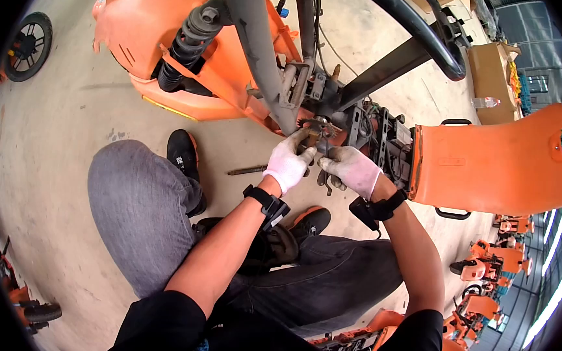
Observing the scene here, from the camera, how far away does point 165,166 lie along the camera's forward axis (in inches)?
9.24

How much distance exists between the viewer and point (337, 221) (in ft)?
2.429

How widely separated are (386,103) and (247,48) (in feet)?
2.504

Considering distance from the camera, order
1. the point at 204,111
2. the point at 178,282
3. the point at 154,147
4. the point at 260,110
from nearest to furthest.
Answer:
1. the point at 178,282
2. the point at 204,111
3. the point at 260,110
4. the point at 154,147

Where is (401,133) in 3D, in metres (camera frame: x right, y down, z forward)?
(0.359, -0.125, 0.514)

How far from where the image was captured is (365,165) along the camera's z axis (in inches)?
11.75

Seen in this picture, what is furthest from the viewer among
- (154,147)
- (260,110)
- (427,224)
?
(427,224)

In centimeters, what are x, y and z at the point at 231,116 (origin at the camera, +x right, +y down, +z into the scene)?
(-9.1, -10.7, 34.4)

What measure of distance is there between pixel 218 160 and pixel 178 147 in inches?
5.37

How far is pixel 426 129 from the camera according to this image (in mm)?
540

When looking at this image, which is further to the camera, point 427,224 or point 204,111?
point 427,224

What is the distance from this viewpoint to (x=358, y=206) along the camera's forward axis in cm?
33.6

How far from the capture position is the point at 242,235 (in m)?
0.297

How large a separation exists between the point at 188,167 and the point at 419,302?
0.596m

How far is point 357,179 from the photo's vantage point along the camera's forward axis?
0.987ft

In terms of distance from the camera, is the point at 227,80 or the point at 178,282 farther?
the point at 227,80

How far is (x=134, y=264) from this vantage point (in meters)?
0.169

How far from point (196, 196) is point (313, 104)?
354 millimetres

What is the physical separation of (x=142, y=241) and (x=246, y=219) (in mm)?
164

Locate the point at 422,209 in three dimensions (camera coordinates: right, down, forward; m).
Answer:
(0.781, 0.193, 0.907)

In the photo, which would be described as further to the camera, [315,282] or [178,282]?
[315,282]

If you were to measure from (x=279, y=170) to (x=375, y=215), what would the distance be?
18.5 cm

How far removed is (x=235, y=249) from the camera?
28.5 centimetres
